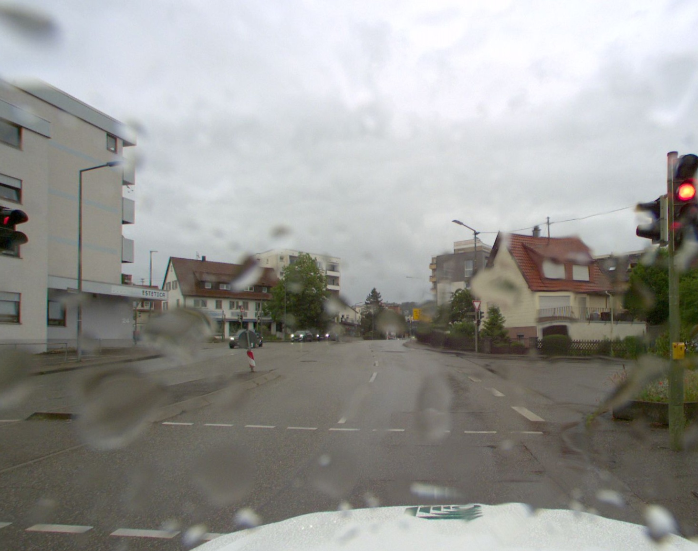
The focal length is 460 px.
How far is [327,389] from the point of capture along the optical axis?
11.9m

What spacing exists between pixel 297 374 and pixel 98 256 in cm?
2335

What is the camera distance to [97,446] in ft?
21.5

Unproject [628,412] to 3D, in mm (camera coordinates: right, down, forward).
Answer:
(4262, 2028, 6236)

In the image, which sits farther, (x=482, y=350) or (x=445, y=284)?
(x=445, y=284)

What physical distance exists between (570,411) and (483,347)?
2296cm

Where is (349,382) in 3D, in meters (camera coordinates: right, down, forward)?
(0.09, 3.14, 13.78)

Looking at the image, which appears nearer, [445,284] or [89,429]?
[89,429]

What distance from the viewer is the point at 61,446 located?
21.7ft

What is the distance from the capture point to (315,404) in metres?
9.59

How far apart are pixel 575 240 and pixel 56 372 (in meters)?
35.3

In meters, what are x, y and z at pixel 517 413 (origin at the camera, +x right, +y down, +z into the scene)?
(3.12, 2.50, 7.91)

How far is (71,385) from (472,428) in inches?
479

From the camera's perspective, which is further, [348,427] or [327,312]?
[327,312]

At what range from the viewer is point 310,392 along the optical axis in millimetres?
11195

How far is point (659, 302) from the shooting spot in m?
34.5

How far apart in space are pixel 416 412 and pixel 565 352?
20.5 m

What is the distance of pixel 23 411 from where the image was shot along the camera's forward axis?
9.66 m

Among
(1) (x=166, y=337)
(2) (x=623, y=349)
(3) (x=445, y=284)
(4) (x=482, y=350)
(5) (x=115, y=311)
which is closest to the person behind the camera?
(2) (x=623, y=349)

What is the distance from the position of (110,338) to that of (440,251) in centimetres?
3998

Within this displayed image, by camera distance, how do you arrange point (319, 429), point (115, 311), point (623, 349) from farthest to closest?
1. point (115, 311)
2. point (623, 349)
3. point (319, 429)

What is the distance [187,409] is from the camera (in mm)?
9037

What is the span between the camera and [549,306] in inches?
1213
